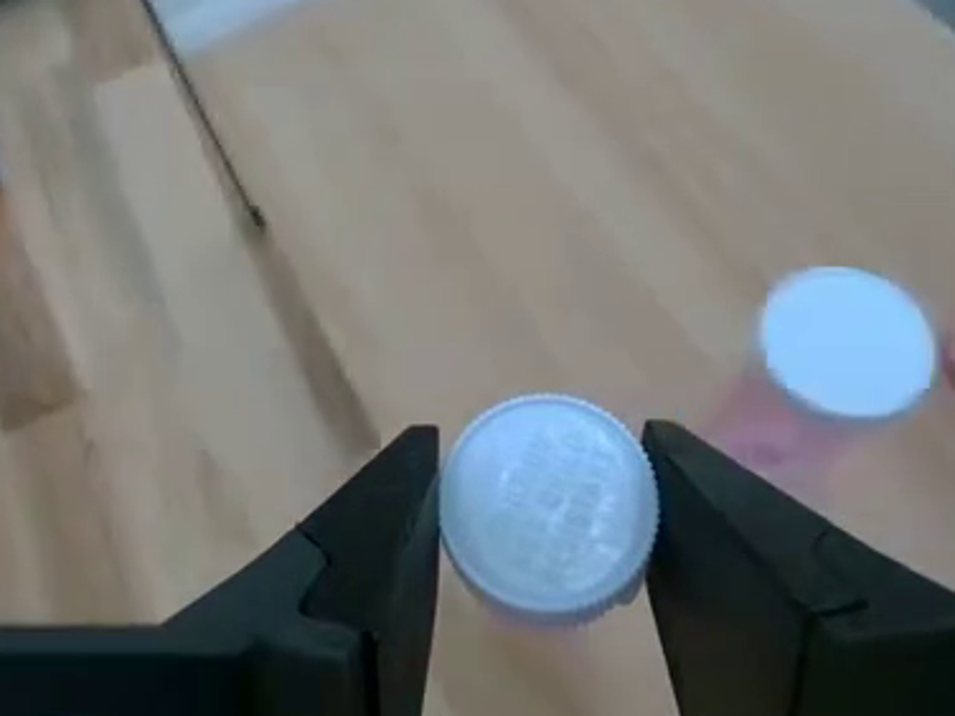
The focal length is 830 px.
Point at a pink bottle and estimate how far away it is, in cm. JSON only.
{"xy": [844, 359], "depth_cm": 12.4}
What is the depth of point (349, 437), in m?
0.348
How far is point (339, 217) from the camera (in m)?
0.220
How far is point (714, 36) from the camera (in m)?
0.236
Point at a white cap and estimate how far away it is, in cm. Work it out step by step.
Position in the image: (547, 473)
Opposite edges: (548, 394), (548, 623)
Apparent size = 623 - 394 = 229 px
Physical size ≈ 2.7 cm
Depth = focal length × physical size / apparent size = 830 × 2.7 / 229 = 9.8 cm
